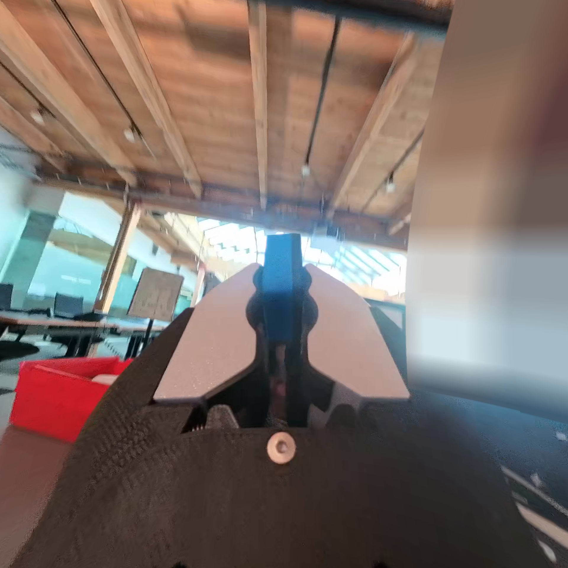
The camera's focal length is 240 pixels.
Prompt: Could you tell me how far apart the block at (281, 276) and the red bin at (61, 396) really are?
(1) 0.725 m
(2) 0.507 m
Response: (2)

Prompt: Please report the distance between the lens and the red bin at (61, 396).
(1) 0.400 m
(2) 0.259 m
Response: (1)

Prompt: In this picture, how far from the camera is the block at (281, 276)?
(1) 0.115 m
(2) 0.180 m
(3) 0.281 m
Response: (1)

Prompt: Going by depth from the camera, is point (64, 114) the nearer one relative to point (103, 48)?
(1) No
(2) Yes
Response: (1)

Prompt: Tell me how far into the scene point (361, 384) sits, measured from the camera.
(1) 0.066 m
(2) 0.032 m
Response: (1)

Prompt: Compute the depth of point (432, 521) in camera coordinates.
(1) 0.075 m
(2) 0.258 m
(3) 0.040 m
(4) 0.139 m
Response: (3)

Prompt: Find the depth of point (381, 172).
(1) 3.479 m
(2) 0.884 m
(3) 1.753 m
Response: (1)

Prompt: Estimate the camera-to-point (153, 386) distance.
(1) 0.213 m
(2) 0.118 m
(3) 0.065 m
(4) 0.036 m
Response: (3)

